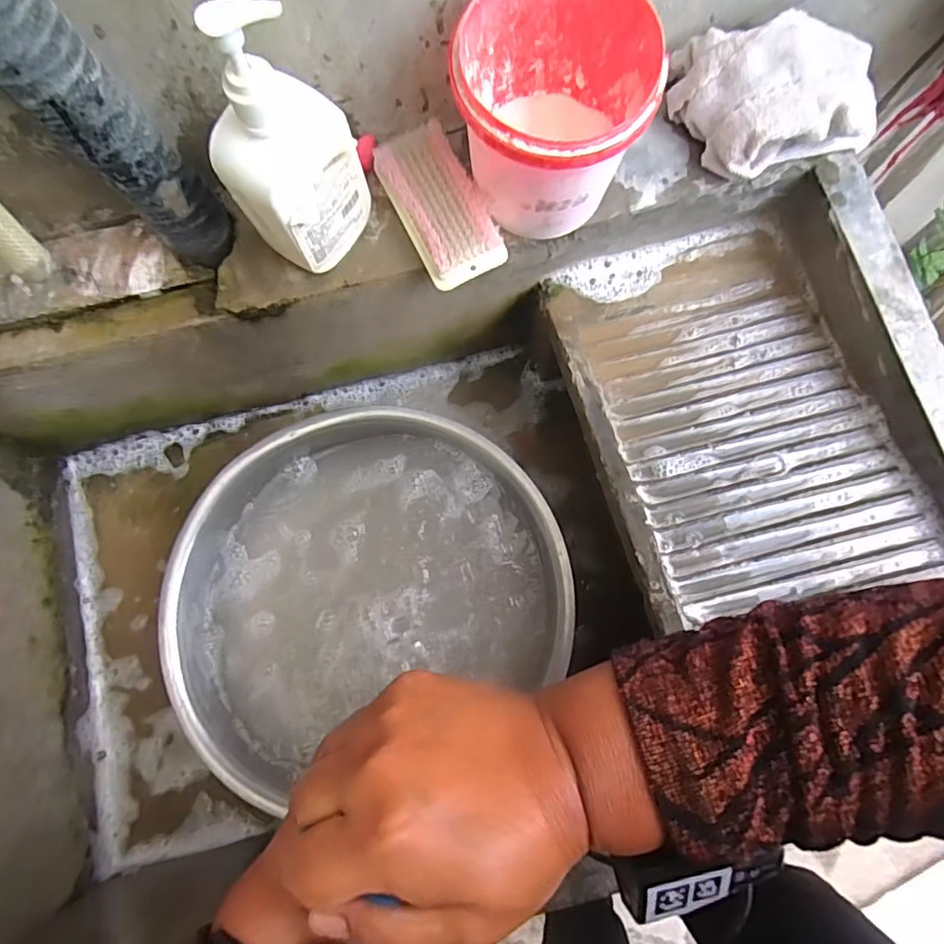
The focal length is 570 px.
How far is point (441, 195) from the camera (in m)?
0.441
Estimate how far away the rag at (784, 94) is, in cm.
45.8
